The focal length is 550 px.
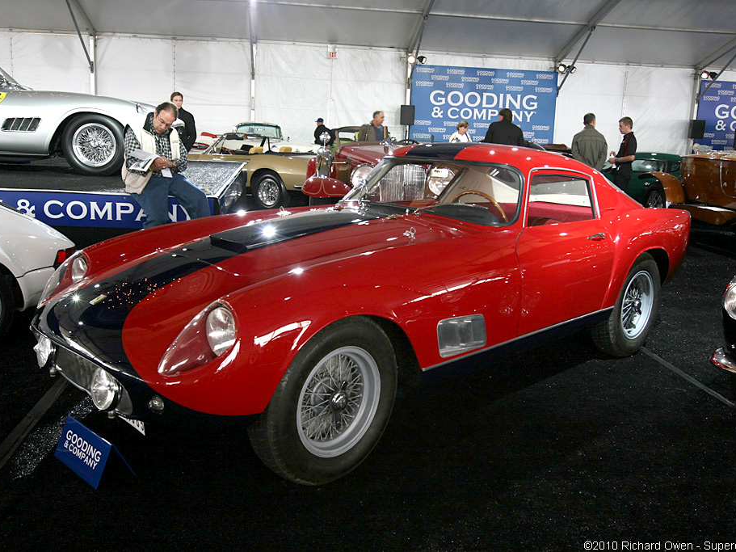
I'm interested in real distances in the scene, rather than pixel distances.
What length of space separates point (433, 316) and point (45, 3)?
16.0 metres

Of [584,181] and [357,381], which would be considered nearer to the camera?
[357,381]

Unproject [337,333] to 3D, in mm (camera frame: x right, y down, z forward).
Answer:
(-109, 204, 1958)

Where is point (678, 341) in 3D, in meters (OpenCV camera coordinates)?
(2.16, 0.46, 3.85)

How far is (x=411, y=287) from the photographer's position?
2.19m

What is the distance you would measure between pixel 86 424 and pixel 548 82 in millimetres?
17513

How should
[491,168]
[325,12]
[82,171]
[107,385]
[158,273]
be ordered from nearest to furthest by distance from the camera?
[107,385] → [158,273] → [491,168] → [82,171] → [325,12]

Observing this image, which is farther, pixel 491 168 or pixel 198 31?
pixel 198 31

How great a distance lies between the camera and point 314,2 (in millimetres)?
14015

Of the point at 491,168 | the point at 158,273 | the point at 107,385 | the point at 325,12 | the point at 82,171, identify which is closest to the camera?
the point at 107,385

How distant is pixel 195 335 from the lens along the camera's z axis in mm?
1837

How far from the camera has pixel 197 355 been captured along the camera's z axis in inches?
71.0

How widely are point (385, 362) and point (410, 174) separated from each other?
1.52 m

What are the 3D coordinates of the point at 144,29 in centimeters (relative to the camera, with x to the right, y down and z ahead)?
(-619, -681, 1519)

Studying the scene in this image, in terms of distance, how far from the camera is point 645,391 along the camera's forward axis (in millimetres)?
3055

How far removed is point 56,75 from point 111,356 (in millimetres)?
16608

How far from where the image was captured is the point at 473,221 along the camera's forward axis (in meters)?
2.76

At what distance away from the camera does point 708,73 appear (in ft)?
57.2

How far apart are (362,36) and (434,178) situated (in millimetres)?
13846

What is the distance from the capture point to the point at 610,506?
6.79ft

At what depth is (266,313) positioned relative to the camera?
1835 millimetres

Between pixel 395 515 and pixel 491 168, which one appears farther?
pixel 491 168

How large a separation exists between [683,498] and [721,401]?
1067 mm
